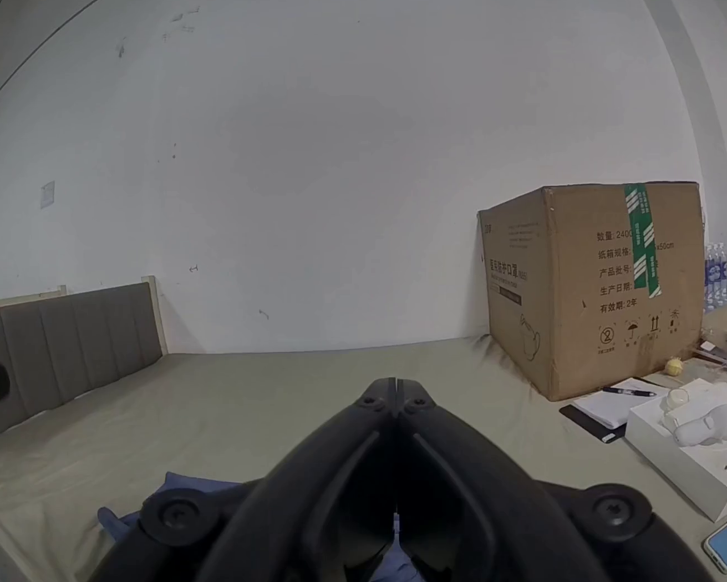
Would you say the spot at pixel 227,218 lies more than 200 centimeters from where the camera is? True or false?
false
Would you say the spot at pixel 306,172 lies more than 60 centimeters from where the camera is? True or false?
true
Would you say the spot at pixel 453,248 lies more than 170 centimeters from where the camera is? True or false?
false
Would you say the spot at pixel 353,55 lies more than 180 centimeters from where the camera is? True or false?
false
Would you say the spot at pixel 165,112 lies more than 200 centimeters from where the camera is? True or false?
false
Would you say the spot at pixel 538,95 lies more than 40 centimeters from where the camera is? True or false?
true
